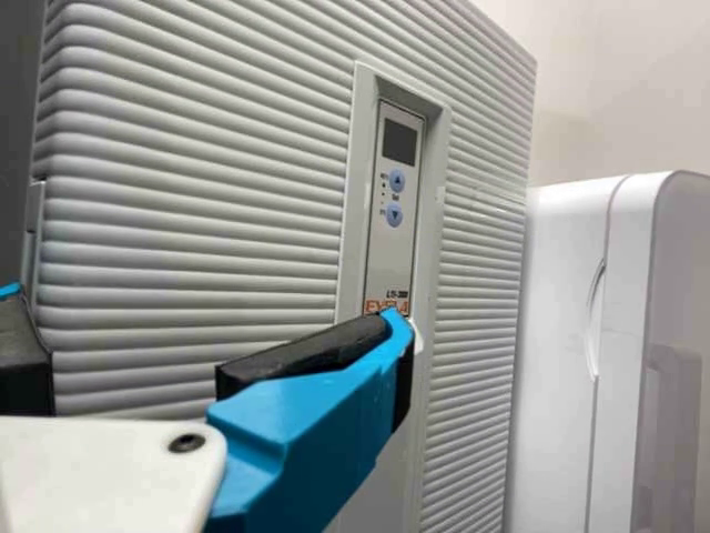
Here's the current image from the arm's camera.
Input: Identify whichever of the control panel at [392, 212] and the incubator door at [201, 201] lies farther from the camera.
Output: control panel
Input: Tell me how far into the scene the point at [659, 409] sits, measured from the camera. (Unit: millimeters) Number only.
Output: 308
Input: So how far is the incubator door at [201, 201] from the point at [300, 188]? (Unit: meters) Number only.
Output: 0.047
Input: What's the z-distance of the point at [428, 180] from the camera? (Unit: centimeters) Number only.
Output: 28.0
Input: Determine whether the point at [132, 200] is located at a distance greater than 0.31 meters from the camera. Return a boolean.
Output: False
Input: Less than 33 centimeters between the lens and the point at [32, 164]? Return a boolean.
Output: True
